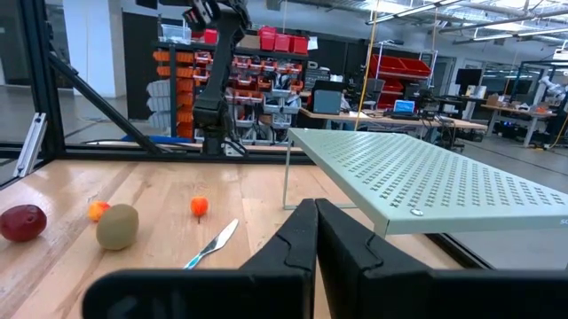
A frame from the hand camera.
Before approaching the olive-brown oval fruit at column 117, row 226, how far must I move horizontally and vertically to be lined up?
22.7 cm left; 15.1 cm down
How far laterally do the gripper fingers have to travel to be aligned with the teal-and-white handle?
12.5 cm left
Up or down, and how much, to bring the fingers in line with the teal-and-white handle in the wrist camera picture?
19.4 cm down
